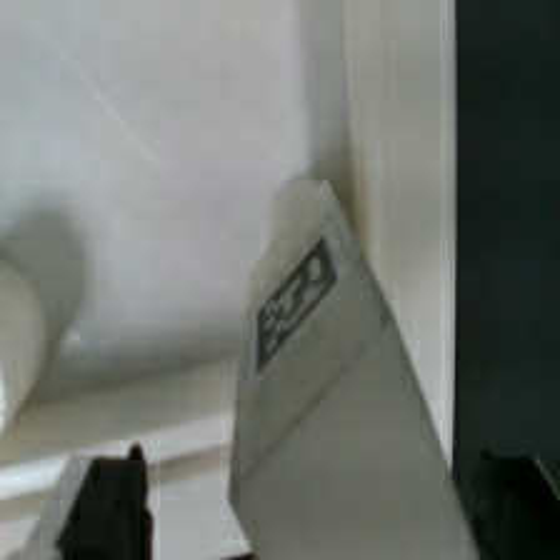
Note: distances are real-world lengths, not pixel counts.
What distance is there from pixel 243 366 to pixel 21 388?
0.10m

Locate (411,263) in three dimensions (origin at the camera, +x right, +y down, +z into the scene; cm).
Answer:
(4.1, -0.2, 12.7)

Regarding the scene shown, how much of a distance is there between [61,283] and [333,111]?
10.8cm

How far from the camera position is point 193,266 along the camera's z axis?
0.493ft

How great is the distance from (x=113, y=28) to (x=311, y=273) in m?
0.09

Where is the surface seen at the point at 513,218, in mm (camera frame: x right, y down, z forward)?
(90, -13, 155)

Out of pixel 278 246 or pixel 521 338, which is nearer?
pixel 278 246

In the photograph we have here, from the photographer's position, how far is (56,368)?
153 millimetres

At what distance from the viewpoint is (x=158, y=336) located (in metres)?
0.15

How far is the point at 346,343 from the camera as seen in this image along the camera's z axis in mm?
64

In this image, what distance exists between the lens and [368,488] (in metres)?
0.06

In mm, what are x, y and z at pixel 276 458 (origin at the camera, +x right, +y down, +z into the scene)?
(-1, 16, 62)

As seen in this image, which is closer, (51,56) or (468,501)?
(51,56)

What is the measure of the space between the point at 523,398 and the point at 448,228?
0.08 metres

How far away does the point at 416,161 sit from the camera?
12.1 cm

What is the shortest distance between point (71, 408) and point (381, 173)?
124mm

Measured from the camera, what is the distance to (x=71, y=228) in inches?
5.72

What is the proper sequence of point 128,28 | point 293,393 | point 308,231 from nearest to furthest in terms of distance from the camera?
point 293,393
point 308,231
point 128,28

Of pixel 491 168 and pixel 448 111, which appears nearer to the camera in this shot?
pixel 448 111

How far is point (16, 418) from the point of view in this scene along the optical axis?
15.1 centimetres

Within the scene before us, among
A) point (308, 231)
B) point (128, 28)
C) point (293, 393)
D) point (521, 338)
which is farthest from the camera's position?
point (521, 338)

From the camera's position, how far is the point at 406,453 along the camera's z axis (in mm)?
63
